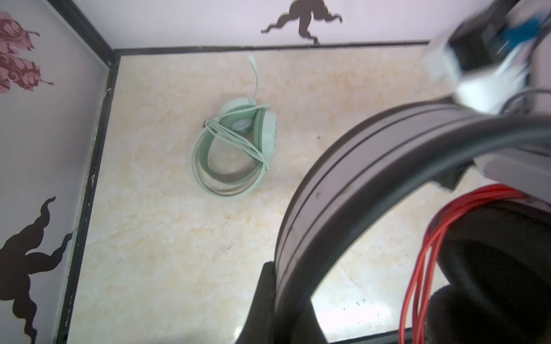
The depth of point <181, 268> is 395 mm.
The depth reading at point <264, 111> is 419 mm.
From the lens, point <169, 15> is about 516 mm away.
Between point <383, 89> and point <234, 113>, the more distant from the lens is point <383, 89>.
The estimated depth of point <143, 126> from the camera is 488 mm.
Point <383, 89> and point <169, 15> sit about 634 mm from each other.
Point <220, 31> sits 571 mm from the camera.
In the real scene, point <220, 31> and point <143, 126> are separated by 338 mm, point to point.
